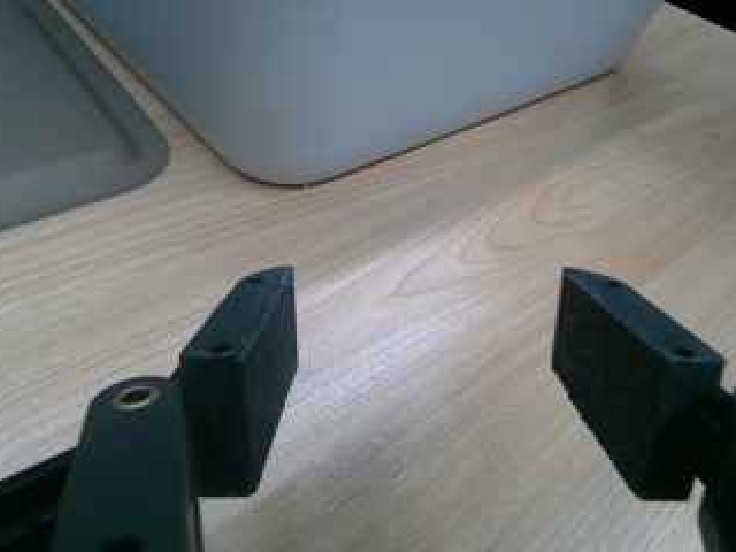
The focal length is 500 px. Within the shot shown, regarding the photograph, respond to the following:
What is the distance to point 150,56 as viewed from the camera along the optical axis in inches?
7.77

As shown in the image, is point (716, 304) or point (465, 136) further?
point (465, 136)

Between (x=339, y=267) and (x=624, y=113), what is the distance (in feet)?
0.722

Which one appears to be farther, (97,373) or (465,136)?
(465,136)

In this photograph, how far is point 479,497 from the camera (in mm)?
122

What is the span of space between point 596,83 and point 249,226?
25.2 cm

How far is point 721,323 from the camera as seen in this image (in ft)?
0.589

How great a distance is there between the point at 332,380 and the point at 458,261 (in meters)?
0.068

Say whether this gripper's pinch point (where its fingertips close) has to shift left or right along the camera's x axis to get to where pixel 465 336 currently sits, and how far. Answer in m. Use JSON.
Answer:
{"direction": "right", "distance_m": 0.018}

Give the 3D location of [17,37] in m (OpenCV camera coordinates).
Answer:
(-0.156, -0.106, 0.224)

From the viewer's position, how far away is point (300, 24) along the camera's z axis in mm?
144

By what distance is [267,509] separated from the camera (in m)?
0.113

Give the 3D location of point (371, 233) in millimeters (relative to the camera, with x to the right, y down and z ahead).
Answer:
(1, -15, 181)

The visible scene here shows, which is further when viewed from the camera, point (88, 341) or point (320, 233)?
point (320, 233)

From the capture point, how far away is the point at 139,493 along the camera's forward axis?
5.0 centimetres

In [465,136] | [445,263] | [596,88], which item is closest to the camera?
[445,263]

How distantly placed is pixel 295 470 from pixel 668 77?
1.194 ft

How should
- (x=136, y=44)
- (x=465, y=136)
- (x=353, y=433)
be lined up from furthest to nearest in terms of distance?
(x=465, y=136) > (x=136, y=44) > (x=353, y=433)

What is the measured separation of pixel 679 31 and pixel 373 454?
46.9cm

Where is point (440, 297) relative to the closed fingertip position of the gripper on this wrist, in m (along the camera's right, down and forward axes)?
(0.012, 0.000, 0.052)

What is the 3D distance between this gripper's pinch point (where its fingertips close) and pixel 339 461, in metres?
0.044

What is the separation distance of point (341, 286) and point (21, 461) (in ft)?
0.305

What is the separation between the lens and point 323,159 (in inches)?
7.36

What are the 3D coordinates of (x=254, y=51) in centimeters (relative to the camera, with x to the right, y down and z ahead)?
(-3.4, -6.7, 15.0)

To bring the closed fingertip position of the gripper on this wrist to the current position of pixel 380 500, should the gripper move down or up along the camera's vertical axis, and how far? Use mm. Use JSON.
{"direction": "down", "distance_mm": 46}

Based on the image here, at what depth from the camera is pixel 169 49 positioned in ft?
0.599

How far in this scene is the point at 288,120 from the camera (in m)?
0.167
